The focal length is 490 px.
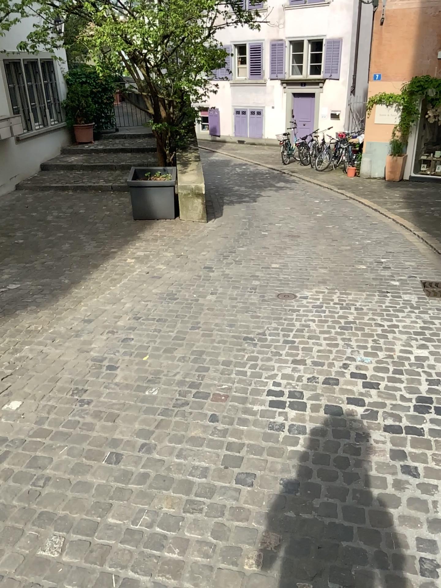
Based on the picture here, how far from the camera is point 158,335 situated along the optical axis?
11.9ft

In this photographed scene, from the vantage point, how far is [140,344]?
11.4 ft

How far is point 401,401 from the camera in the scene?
2689mm

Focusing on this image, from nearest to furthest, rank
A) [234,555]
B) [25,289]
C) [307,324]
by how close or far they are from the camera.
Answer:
[234,555], [307,324], [25,289]

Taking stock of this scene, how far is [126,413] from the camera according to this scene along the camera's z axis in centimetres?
267

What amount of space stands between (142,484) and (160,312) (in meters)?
1.98

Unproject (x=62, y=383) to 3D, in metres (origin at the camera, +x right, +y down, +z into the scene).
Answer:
(-0.96, 0.59, 2.98)

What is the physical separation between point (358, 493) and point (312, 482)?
0.20 metres

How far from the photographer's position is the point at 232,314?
3.95 m

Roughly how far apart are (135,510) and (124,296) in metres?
2.56

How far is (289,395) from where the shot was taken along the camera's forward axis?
280 cm

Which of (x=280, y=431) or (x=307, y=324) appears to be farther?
(x=307, y=324)

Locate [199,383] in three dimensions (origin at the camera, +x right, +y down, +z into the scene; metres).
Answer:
(-0.12, 0.58, 2.97)

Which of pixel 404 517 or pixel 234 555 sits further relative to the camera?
pixel 404 517

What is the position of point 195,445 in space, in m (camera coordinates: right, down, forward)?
(-0.12, 0.78, 2.40)

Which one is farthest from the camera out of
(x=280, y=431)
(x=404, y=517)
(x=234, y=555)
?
(x=280, y=431)

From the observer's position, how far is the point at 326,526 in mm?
1917

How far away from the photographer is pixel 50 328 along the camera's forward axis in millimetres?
3752

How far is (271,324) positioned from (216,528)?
6.56ft

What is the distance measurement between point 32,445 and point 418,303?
10.3 ft

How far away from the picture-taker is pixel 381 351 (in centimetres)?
327

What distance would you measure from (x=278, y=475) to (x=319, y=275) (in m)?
2.92
